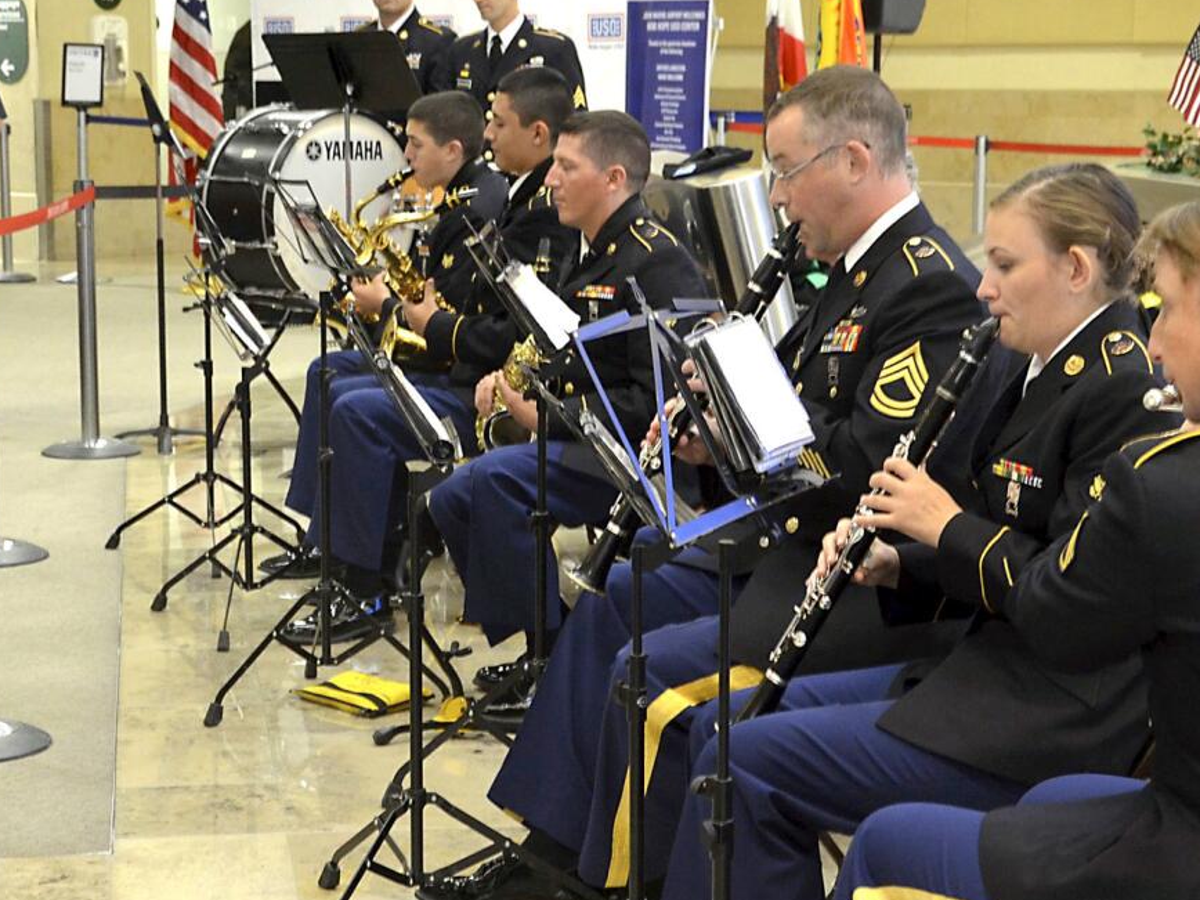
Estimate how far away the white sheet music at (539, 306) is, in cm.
367.8
